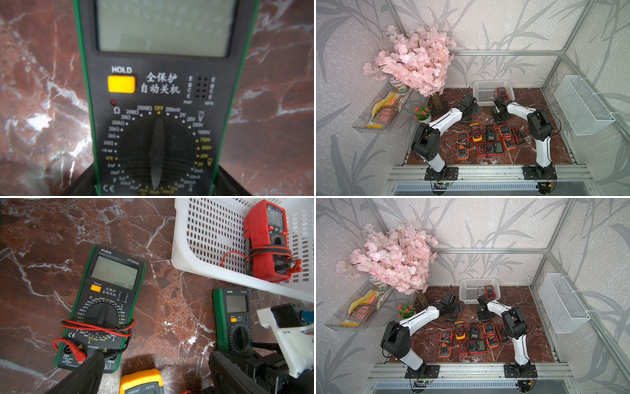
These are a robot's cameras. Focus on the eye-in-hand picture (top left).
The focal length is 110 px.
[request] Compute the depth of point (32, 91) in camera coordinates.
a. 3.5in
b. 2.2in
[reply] a
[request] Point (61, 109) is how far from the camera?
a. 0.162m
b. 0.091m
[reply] b
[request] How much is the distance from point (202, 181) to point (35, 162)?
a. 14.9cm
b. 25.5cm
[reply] a
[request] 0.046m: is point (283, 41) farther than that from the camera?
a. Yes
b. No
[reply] a
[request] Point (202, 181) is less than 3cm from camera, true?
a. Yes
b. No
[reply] b
